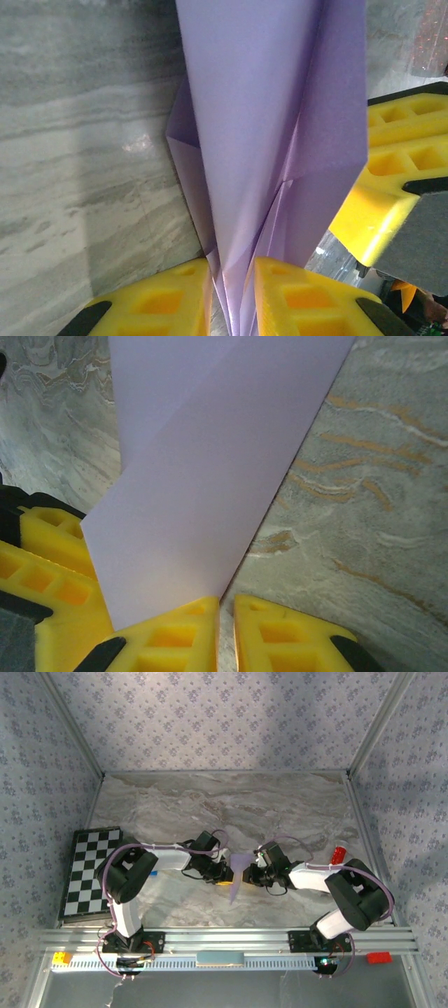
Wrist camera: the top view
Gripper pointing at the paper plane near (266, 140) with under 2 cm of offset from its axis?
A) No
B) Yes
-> A
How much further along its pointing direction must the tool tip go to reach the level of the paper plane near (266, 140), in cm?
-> 0.9 cm.
